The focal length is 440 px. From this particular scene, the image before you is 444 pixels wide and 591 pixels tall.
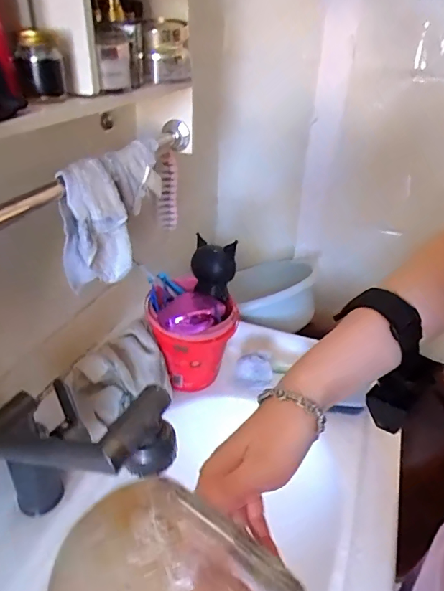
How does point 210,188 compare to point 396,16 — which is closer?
point 396,16

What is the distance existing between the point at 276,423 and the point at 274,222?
3.410ft

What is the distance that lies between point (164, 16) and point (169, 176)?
203 millimetres

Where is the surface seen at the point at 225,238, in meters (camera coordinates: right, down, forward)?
(0.008, -0.149, 1.137)

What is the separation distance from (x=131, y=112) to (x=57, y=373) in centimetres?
36.9

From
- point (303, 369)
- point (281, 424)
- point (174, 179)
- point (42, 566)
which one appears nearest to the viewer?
point (281, 424)

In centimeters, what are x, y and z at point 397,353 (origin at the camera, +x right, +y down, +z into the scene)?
(12.8, 4.2, 31.8)

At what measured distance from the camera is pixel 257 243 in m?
1.252

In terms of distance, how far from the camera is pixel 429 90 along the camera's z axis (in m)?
0.847

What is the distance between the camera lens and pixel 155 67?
497mm

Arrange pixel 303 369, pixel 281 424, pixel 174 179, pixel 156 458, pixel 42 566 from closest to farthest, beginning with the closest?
1. pixel 281 424
2. pixel 303 369
3. pixel 156 458
4. pixel 42 566
5. pixel 174 179

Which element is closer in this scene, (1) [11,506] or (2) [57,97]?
(2) [57,97]

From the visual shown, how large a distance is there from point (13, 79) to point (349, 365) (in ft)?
1.167

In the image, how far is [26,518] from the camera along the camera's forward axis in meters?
0.510

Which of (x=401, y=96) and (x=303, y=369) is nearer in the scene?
(x=303, y=369)

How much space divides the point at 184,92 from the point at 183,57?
41 mm

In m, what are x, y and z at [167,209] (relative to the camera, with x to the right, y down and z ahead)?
(-0.084, -0.133, 0.676)

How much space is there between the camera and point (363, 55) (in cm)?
79.6

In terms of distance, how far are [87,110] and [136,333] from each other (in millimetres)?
337

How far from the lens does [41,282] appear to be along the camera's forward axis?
0.552 meters

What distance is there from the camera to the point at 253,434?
266 millimetres

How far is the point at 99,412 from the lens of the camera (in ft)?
2.024

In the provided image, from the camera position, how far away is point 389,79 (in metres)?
0.827
